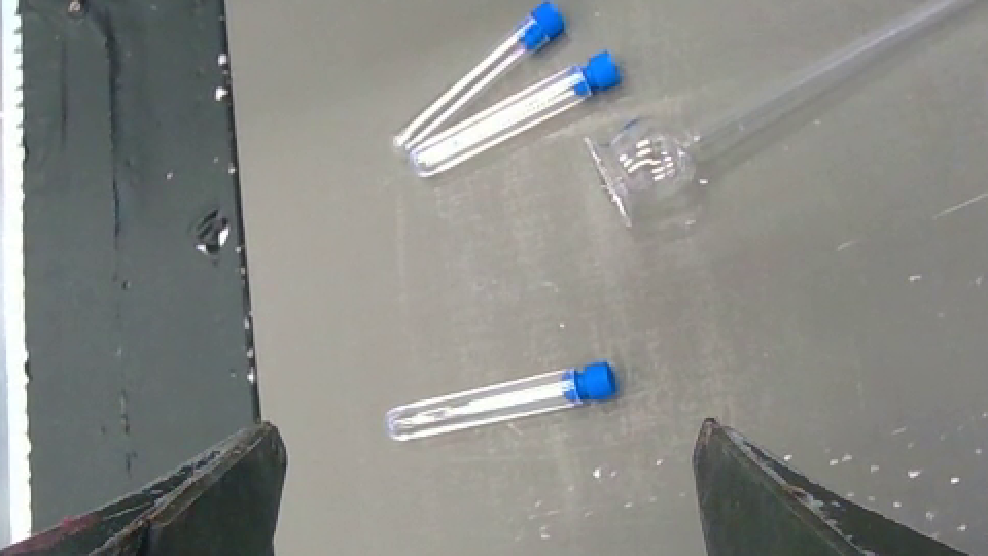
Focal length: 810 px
to line up with the gripper, the small vial seen at (556, 95) should go in the frame to the left.
The gripper backs away from the blue-capped test tube seen at (542, 25) by moving to the left.
